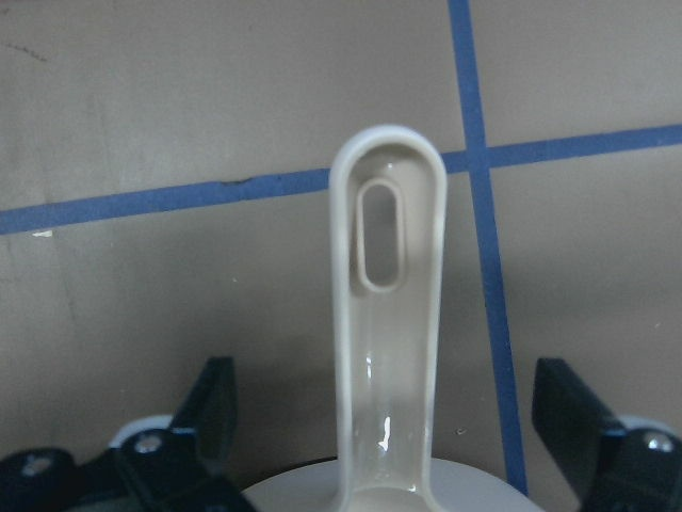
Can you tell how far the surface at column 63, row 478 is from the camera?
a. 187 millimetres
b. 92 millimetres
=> b
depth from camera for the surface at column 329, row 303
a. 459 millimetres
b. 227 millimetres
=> b
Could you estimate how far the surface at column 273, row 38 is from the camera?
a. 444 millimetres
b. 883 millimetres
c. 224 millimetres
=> c
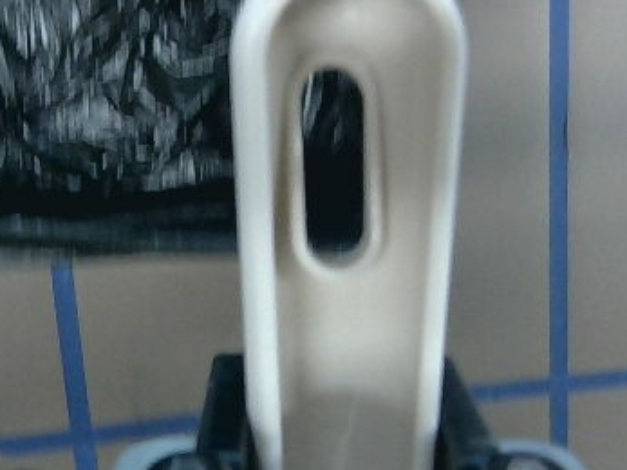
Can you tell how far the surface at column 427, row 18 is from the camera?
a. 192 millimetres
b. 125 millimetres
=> b
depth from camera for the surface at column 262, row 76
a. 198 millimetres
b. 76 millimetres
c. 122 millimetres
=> c
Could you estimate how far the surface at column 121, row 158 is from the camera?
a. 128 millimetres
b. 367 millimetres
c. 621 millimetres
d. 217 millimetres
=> b
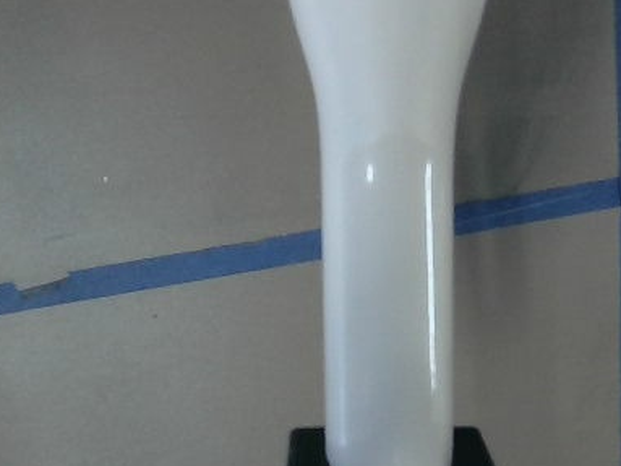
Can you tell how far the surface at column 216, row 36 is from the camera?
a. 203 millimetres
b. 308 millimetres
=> a
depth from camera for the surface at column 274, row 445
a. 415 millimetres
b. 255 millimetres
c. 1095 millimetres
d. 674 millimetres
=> b
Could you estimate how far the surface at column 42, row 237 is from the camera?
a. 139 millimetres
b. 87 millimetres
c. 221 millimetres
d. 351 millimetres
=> c
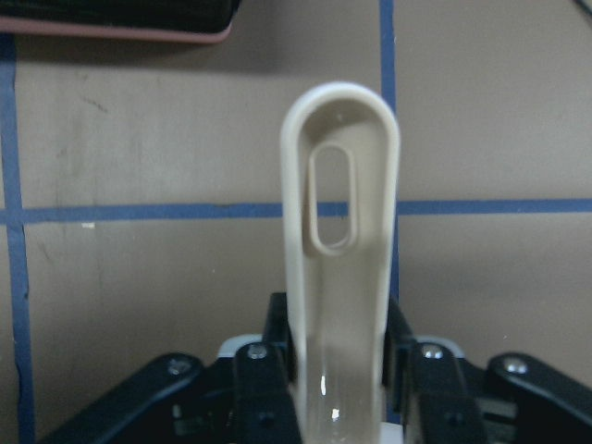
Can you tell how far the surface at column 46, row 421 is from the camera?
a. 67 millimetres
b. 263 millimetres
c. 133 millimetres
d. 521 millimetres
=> b
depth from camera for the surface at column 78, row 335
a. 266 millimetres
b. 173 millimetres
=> a
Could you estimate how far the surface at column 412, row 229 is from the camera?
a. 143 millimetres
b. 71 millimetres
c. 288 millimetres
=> c
